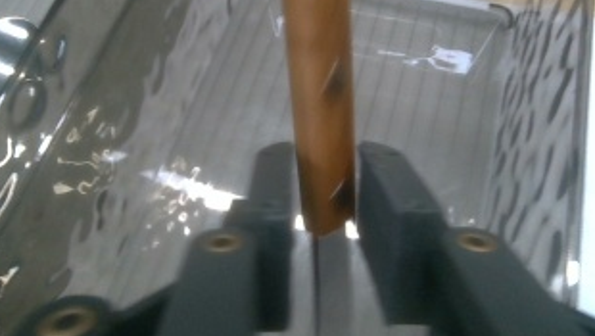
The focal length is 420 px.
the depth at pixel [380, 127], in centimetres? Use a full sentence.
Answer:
The depth of pixel [380, 127] is 20.5 centimetres.
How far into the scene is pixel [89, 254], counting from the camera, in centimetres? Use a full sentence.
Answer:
Pixel [89, 254] is at a depth of 16.1 centimetres.
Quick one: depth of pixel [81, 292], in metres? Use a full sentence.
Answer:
Pixel [81, 292] lies at roughly 0.163 metres from the camera.
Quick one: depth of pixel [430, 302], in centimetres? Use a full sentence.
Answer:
The z-distance from the camera to pixel [430, 302] is 7.8 centimetres.
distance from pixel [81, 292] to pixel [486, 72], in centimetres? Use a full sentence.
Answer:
The straight-line distance between pixel [81, 292] and pixel [486, 72] is 21.2 centimetres.
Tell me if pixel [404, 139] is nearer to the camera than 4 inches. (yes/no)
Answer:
No.
